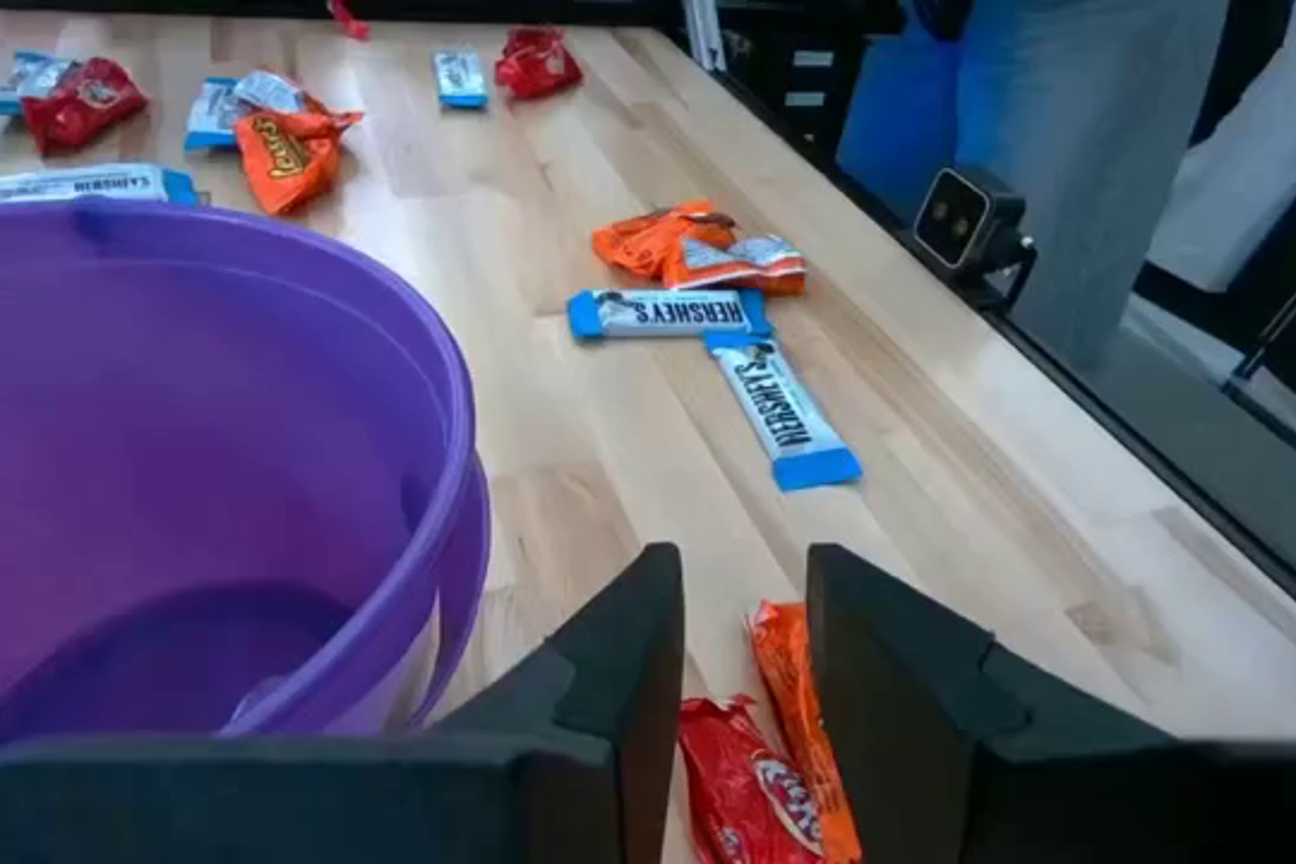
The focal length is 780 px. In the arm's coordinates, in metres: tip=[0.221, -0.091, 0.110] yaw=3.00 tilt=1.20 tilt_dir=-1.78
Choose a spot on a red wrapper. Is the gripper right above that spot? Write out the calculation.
Red wrapper: pixel (752, 802)
Going straight down, the gripper lands: below the picture
Error right in the picture: about 0.024 m
Error up in the picture: about 0.016 m
Picture right, in the arm's axes = (cos(yaw), sin(yaw)) = (cos(3.00), sin(3.00)) = (-0.990, 0.141)
Picture up, in the arm's axes = (-sin(yaw), cos(yaw)) = (-0.141, -0.990)
Move = error right * picture right + error up * picture up = 0.024 * (-0.990, 0.141) + 0.016 * (-0.141, -0.990) = (-0.026, -0.012) m
Target = tip + move = (0.221, -0.091) + (-0.026, -0.012) = (0.195, -0.103) m
Distance to move = sqrt((-0.026)^2 + (-0.012)^2) = 0.029 m
Lined up (within 0.02 m)? 0.029 >= 0.02, so no
